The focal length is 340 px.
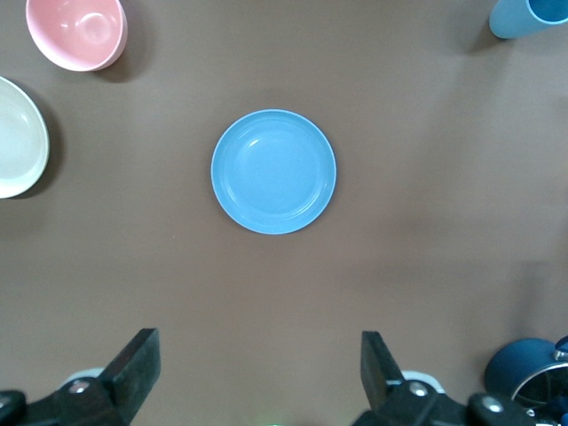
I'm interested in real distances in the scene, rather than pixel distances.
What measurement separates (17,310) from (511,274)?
0.902 meters

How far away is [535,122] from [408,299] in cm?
35.5

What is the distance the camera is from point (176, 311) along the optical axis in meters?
0.628

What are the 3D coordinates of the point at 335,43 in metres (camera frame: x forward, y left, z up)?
(0.525, -0.076, 0.264)

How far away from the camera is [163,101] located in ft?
1.806

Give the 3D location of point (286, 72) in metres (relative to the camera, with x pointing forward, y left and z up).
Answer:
(0.536, 0.000, 0.223)

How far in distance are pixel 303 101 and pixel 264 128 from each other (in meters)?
0.074

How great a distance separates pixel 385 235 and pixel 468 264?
15.5 cm

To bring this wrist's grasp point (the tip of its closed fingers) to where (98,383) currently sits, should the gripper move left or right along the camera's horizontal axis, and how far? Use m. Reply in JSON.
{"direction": "left", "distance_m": 0.050}

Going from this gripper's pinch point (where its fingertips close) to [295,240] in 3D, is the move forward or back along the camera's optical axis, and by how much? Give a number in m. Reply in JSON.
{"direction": "forward", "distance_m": 0.430}

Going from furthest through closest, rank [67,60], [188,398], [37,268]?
[188,398], [37,268], [67,60]

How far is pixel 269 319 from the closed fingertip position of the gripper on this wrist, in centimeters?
48.1

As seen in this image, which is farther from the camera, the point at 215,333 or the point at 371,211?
the point at 215,333

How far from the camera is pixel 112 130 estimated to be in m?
0.562

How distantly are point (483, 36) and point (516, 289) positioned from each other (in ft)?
1.398

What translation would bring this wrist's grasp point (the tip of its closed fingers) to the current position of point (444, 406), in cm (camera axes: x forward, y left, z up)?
(-6.4, -5.7, 0.3)

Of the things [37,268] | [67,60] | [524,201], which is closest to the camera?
[67,60]

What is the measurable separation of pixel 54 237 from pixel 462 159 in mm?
713

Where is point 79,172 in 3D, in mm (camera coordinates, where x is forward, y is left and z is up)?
(578, 351, 71)

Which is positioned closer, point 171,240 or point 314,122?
point 314,122

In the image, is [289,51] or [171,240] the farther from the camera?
[171,240]

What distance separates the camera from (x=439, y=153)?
55.6 centimetres

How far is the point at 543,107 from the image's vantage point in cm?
53.7

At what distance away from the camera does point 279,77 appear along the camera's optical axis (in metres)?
0.538

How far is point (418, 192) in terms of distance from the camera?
570 mm

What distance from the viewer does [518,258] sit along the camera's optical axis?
59.0 centimetres

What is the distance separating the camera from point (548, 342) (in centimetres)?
60.8
